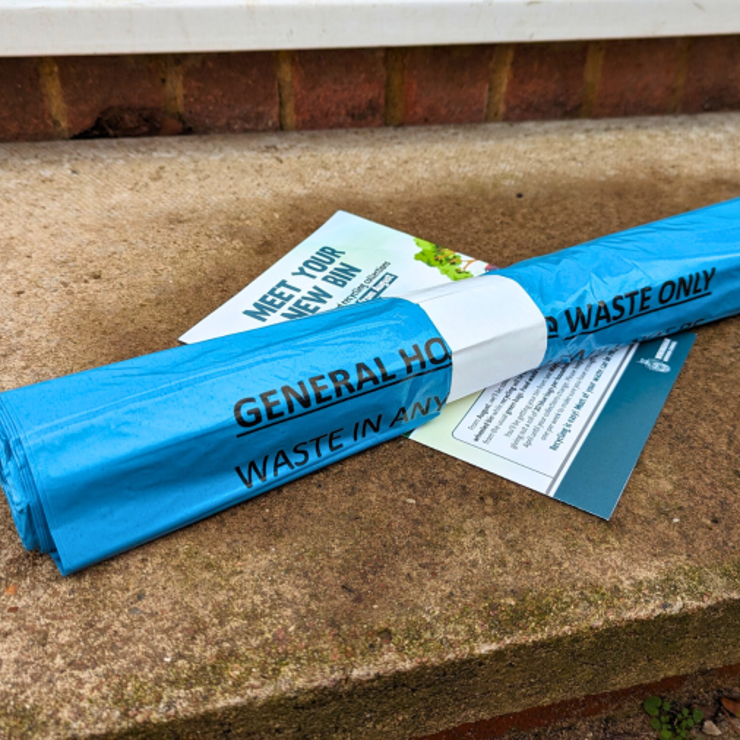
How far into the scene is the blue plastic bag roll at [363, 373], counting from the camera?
41.0 cm.
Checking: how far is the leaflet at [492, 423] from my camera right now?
44.5 cm.
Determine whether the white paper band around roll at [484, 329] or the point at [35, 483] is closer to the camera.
The point at [35, 483].
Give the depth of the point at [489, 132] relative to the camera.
65.7 cm.
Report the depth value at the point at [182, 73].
60.0 cm.
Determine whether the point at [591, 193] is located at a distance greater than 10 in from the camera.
Yes.
